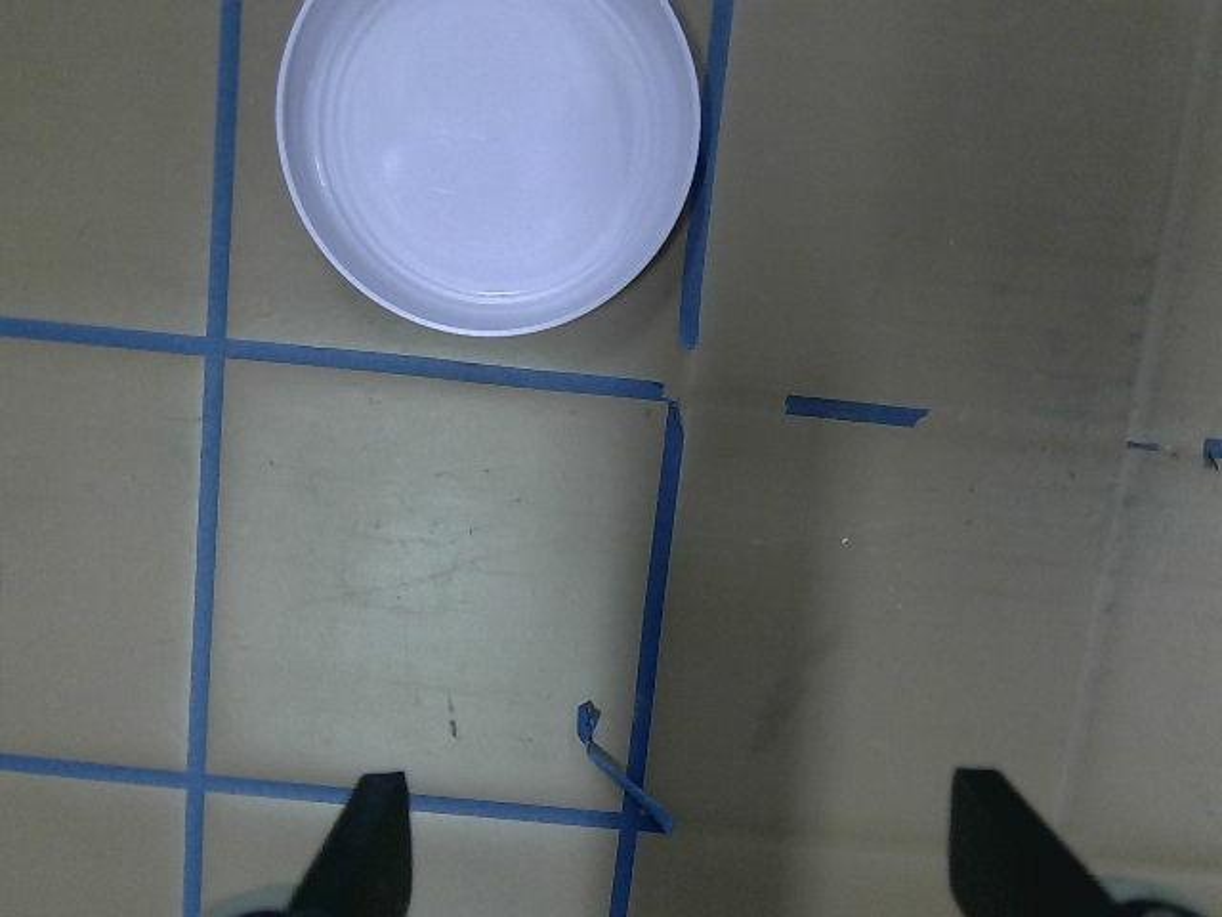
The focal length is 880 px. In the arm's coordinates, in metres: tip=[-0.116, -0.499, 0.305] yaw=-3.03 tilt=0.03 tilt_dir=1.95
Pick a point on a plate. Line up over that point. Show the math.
Plate: pixel (489, 153)
Going straight down, the gripper lands at: (635, 492)
Error right in the image ≈ -0.072 m
Error up in the image ≈ 0.173 m
Image right, in the arm's axes = (cos(yaw), sin(yaw)) = (cos(-3.03), sin(-3.03)) = (-0.994, -0.111)
Image up, in the arm's axes = (-sin(yaw), cos(yaw)) = (0.111, -0.994)
Move = error right × image right + error up × image up = -0.072 × (-0.994, -0.111) + 0.173 × (0.111, -0.994) = (0.091, -0.164) m
New position = tip + move = (-0.116, -0.499) + (0.091, -0.164) = (-0.025, -0.663) m
Length of the move = √(0.091² + (-0.164)²) = 0.188 m
Already lined up (within 0.02 m)? 0.188 ≥ 0.02, so no
